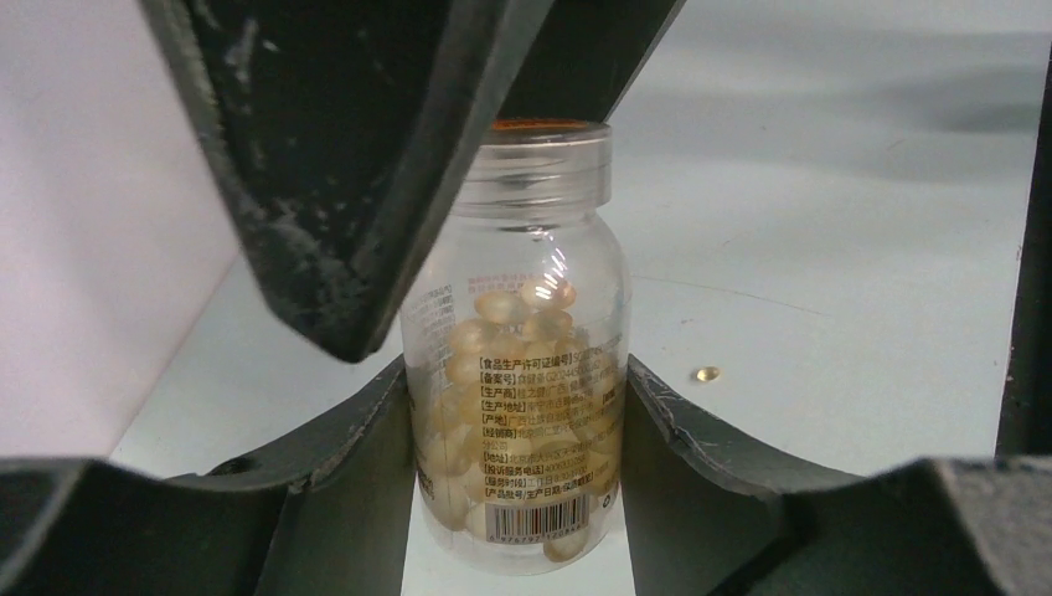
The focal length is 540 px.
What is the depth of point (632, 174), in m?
0.469
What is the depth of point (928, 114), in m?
0.394
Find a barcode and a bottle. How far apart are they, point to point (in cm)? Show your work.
Barcode: pixel (516, 524), depth ≈ 10.9 cm
Bottle: pixel (512, 316), depth ≈ 9.9 cm
Difference across the image ≈ 4.3 cm
Depth difference = 10.9 − 9.9 = 1.0 cm
Distance = √(difference across the image² + depth difference²) = √(4.3² + 1.0²) = 4.4 cm
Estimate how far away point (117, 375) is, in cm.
53.8
